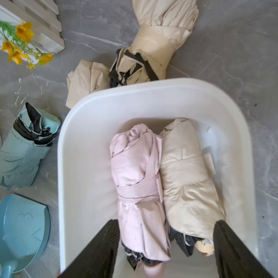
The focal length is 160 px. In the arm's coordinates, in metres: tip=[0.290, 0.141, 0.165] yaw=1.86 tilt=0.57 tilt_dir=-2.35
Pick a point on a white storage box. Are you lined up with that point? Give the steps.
White storage box: at (152, 88)
Going straight down, the gripper lands at: (188, 186)
Offset right in the image ~ -0.017 m
Offset up in the image ~ 0.091 m
Image right, in the arm's axes = (cos(yaw), sin(yaw)) = (cos(1.86), sin(1.86)) = (-0.285, 0.958)
Image up, in the arm's axes = (-sin(yaw), cos(yaw)) = (-0.958, -0.285)
Move = offset right * image right + offset up * image up = -0.017 * (-0.285, 0.958) + 0.091 * (-0.958, -0.285) = (-0.082, -0.042) m
Goal = tip + move = (0.290, 0.141) + (-0.082, -0.042) = (0.208, 0.099) m
Length of the move = sqrt((-0.082)**2 + (-0.042)**2) = 0.092 m
Lined up (within 0.02 m)? 0.092 >= 0.02, so no
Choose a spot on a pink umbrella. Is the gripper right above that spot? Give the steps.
Pink umbrella: at (138, 173)
Going straight down, the gripper lands at: (188, 186)
Offset right in the image ~ -0.055 m
Offset up in the image ~ 0.016 m
Image right, in the arm's axes = (cos(yaw), sin(yaw)) = (cos(1.86), sin(1.86)) = (-0.285, 0.958)
Image up, in the arm's axes = (-sin(yaw), cos(yaw)) = (-0.958, -0.285)
Move = offset right * image right + offset up * image up = -0.055 * (-0.285, 0.958) + 0.016 * (-0.958, -0.285) = (0.000, -0.057) m
Goal = tip + move = (0.290, 0.141) + (0.000, -0.057) = (0.290, 0.084) m
Length of the move = sqrt(0.000**2 + (-0.057)**2) = 0.057 m
Lined up (within 0.02 m)? 0.057 >= 0.02, so no
